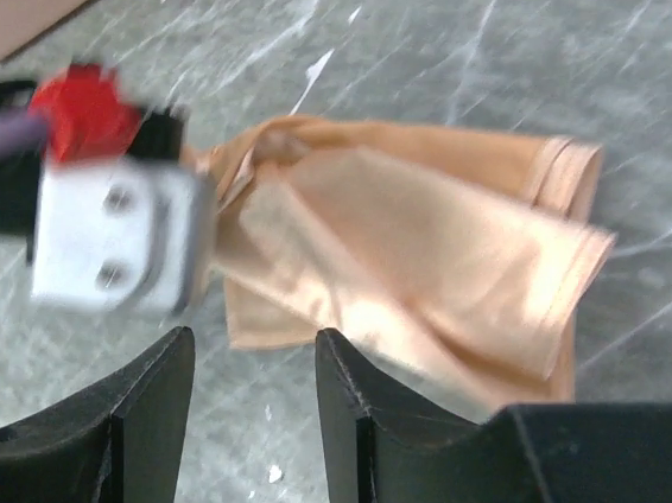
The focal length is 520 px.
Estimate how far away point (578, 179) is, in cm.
19.8
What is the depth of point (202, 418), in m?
0.29
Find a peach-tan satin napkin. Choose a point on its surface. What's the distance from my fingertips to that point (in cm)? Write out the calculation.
Where the fingertips would meet: pixel (254, 338), depth ~ 14.9 cm
Peach-tan satin napkin: pixel (406, 237), depth ~ 22.4 cm
Forward = object depth - fingertip depth = 22.4 - 14.9 = 7.5 cm
Right of the fingertips ~ 6.3 cm
Down from the fingertips ~ -3.4 cm
Straight-line distance = sqrt(forward**2 + right**2 + down**2) = sqrt(7.5**2 + 6.3**2 + (-3.4)**2) = 10.4 cm
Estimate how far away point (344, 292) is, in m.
0.23
